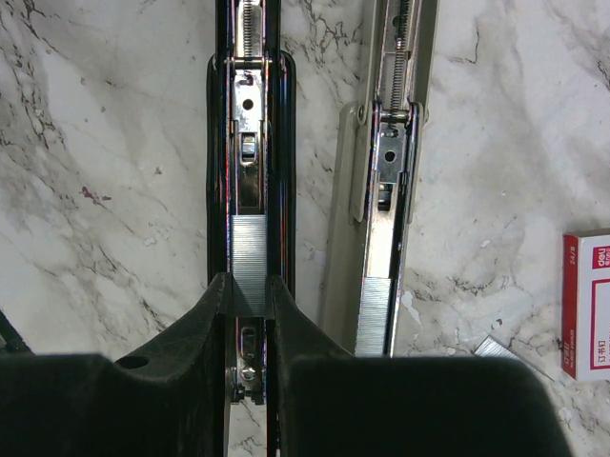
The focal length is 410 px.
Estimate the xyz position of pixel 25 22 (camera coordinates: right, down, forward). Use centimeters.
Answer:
(-12.2, -9.0, 16.8)

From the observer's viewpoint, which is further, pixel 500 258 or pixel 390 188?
pixel 500 258

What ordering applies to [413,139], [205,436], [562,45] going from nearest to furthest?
[205,436] < [413,139] < [562,45]

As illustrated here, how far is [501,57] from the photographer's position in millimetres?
181

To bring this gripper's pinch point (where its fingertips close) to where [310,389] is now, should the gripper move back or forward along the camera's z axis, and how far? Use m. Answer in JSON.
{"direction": "back", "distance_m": 0.114}

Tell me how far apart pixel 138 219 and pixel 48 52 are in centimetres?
8.3

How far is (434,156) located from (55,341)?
20.3 centimetres

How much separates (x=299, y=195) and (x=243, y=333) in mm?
67

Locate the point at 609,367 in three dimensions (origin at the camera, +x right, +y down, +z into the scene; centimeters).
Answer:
(13.7, 6.3, 19.8)

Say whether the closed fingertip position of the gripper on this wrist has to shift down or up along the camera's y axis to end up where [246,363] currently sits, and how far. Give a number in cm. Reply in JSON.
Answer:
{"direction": "down", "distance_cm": 3.1}

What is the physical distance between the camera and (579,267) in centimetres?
18.9

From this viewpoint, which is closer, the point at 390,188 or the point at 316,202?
the point at 390,188

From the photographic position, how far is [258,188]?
0.15 meters

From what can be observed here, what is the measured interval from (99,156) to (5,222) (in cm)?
5.8

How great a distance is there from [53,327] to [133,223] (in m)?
0.07

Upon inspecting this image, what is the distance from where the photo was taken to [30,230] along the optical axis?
0.19 meters

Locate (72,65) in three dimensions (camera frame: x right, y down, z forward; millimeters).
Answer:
(-102, -72, 173)

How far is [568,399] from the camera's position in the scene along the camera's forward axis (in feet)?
0.70

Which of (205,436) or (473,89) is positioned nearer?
(205,436)

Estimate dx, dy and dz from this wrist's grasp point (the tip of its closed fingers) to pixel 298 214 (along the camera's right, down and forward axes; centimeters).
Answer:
(1.5, -2.6, 4.1)

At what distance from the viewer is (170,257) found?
191 millimetres

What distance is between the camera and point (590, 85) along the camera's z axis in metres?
0.18

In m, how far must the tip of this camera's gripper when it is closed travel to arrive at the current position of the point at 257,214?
0.03

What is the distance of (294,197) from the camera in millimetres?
181

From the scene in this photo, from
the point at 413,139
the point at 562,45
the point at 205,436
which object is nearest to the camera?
the point at 205,436

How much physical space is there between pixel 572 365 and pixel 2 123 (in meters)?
0.28

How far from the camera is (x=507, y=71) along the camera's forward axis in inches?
7.17
